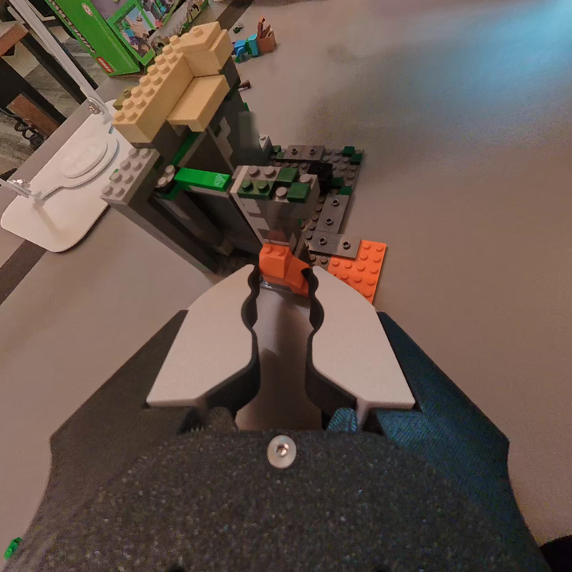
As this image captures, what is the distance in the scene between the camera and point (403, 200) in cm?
16.8

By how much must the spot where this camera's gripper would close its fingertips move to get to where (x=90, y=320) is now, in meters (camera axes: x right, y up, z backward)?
(-0.161, -0.038, -0.056)

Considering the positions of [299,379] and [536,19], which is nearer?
[299,379]

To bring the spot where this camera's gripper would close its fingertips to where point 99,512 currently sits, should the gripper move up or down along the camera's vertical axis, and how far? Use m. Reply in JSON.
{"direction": "down", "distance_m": 0.047}

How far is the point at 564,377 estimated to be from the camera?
11.1 cm

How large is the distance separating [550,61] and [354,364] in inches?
11.10

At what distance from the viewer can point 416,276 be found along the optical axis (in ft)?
0.48

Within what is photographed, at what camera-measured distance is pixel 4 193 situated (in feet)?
1.07

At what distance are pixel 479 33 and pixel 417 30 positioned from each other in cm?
5.5

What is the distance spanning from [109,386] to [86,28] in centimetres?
50.7

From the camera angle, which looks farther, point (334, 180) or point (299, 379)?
point (334, 180)

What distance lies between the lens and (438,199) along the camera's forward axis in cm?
16.1

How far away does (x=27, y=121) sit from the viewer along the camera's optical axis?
67.88 inches

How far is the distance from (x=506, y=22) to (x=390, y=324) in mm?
310

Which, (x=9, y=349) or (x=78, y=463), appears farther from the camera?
(x=9, y=349)

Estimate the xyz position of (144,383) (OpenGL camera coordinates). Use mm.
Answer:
(-38, -27, -65)

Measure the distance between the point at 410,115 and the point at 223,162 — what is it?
160mm

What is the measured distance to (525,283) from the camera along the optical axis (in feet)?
0.42

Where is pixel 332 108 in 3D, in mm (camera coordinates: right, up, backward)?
(43, 165, -223)

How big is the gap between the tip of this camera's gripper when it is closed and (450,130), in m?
0.17

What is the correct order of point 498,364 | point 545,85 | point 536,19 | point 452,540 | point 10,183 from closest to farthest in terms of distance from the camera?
point 452,540, point 498,364, point 545,85, point 536,19, point 10,183

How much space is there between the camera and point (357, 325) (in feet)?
0.29

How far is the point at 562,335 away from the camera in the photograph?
4.61 inches

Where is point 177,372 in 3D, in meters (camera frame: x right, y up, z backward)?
(-0.031, -0.025, -0.068)

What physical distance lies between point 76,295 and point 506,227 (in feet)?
1.08

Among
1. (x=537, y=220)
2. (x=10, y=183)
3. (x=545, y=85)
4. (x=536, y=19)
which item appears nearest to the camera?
(x=537, y=220)

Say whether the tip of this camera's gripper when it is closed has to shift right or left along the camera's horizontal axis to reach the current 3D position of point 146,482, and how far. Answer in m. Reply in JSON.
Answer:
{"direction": "left", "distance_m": 0.024}
